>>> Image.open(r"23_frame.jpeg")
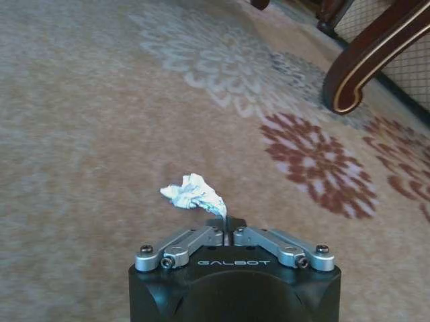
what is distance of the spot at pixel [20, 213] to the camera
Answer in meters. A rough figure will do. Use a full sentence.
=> Relative to the camera, the spot at pixel [20, 213] sits at a depth of 0.19m.
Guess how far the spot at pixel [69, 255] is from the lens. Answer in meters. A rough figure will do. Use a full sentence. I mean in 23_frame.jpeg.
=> Looking through the camera, the spot at pixel [69, 255] is about 0.19m away.
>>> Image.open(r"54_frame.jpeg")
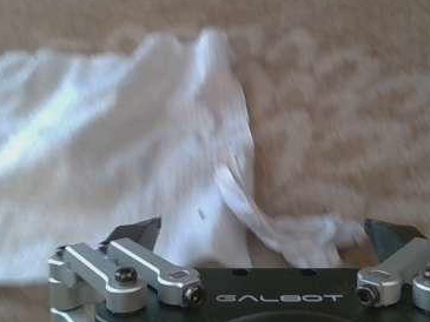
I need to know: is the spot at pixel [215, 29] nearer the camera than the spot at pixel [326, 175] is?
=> no
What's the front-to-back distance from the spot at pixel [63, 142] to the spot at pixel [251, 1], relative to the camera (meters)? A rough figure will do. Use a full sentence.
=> Along the depth axis, the spot at pixel [251, 1] lies beyond the spot at pixel [63, 142] by 0.11m.
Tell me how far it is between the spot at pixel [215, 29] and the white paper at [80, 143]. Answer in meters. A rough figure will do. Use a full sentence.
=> A string stretched from the spot at pixel [215, 29] to the white paper at [80, 143] would measure 0.14m.
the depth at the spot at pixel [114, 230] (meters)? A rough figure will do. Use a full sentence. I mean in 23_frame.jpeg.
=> In camera coordinates, the spot at pixel [114, 230] has a depth of 0.22m.
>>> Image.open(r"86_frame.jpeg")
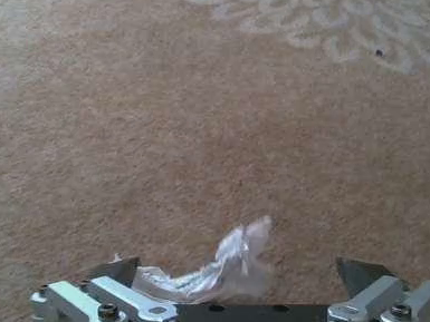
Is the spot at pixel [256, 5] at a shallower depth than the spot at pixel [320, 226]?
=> no
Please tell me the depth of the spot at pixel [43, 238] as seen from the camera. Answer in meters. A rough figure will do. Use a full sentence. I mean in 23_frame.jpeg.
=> Seen from the camera, the spot at pixel [43, 238] lies at a depth of 0.19m.
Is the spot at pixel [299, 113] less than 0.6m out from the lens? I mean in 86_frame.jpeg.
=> yes
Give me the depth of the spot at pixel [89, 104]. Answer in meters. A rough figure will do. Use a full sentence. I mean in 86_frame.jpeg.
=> The image puts the spot at pixel [89, 104] at a depth of 0.34m.
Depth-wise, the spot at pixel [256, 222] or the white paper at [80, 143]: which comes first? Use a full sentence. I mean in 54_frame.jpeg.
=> Looking at the spot at pixel [256, 222] and the white paper at [80, 143], the camera sits closer to the spot at pixel [256, 222].
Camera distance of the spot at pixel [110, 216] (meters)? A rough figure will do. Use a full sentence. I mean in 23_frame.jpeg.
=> The image puts the spot at pixel [110, 216] at a depth of 0.22m.
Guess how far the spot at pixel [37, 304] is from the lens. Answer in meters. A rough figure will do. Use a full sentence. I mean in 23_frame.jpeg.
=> The distance between the lens and the spot at pixel [37, 304] is 0.16m.
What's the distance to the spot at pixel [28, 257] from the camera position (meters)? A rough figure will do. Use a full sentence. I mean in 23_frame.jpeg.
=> The camera sees the spot at pixel [28, 257] at a depth of 0.18m.
